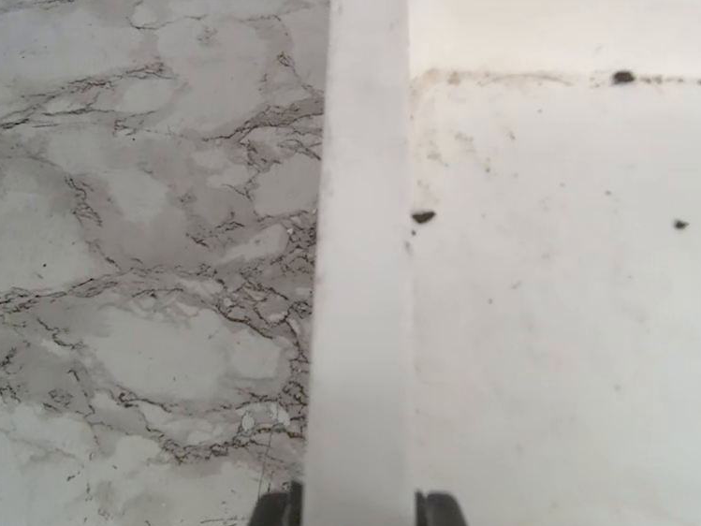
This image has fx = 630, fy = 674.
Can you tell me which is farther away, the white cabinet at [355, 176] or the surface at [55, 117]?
The surface at [55, 117].

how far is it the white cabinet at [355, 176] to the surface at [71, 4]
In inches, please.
17.4 inches.

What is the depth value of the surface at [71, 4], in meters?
0.449 meters.

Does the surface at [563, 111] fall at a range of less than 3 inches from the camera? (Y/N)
N.

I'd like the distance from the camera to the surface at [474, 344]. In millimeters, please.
121 millimeters.

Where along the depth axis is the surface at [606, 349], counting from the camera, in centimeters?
12.3 centimeters.

